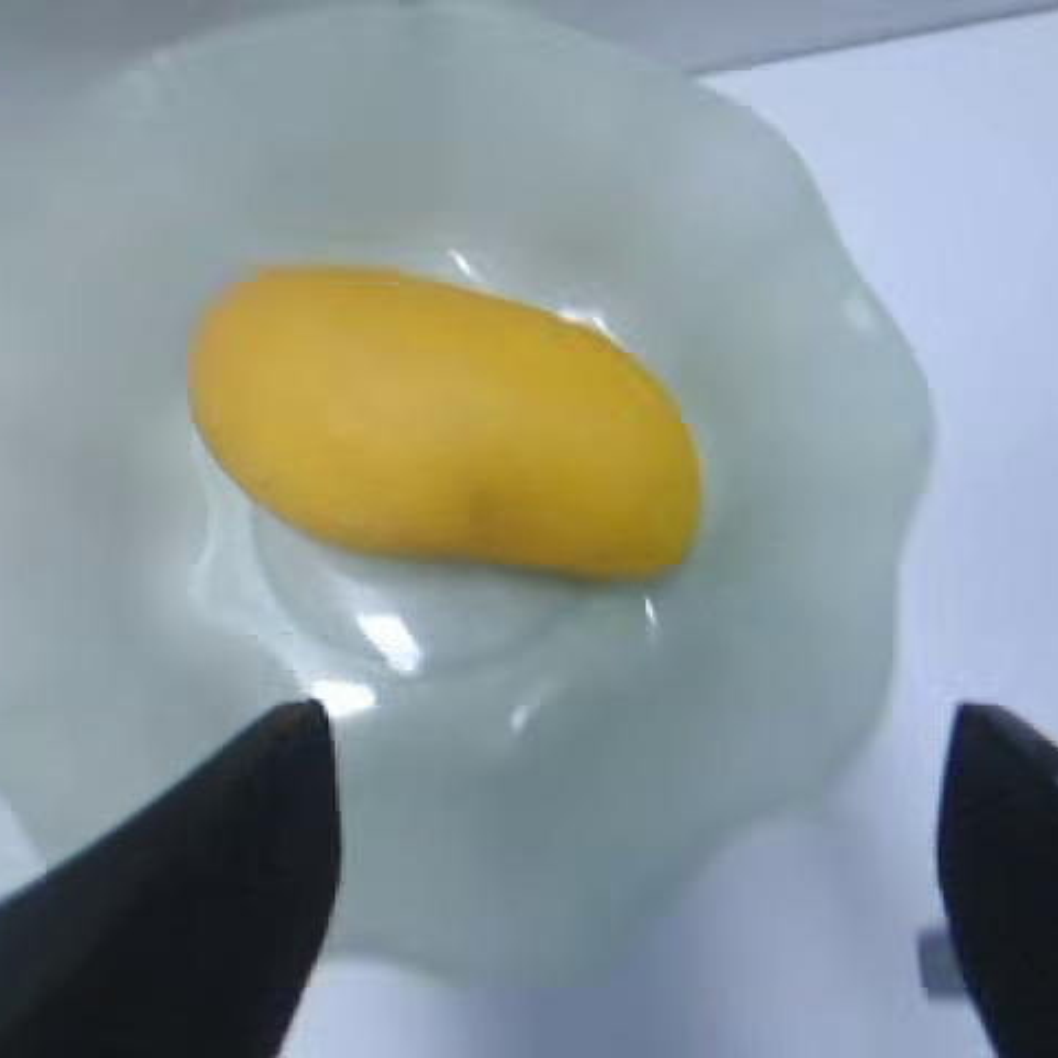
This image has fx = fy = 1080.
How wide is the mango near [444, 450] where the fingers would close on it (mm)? 59 millimeters
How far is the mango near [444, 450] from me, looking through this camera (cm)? 21.5 centimeters
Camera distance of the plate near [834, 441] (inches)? 9.4 inches
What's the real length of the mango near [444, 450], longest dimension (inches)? 4.2 inches
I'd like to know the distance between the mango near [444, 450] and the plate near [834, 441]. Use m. 0.086 meters
